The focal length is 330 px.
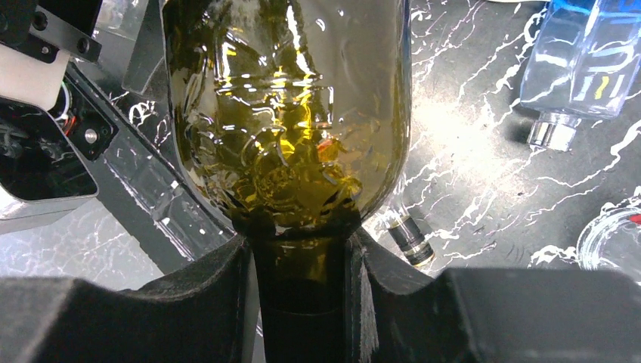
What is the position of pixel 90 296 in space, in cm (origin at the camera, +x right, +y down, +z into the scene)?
(-2.6, 1.3, 3.6)

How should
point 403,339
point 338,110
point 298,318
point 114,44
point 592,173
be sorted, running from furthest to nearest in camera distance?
point 114,44 > point 592,173 > point 298,318 > point 338,110 > point 403,339

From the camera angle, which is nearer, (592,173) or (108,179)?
(592,173)

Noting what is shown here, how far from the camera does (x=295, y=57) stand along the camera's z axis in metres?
0.07

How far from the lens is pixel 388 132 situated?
0.277ft

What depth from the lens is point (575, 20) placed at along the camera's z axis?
290 mm

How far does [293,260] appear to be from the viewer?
0.316ft

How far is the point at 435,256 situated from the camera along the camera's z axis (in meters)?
0.38

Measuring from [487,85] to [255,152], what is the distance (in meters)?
0.34

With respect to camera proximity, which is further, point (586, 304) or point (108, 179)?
point (108, 179)

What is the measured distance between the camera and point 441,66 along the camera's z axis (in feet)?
1.15

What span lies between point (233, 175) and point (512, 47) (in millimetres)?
358

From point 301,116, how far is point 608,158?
0.39 m

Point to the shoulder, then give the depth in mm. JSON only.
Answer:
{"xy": [287, 113], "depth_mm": 78}

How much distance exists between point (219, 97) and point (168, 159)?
41.3 centimetres

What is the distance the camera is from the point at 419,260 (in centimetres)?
34.2

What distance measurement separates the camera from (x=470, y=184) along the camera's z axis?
0.36 meters

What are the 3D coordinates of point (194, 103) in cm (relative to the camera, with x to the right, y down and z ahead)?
(-3.3, -2.1, 8.5)
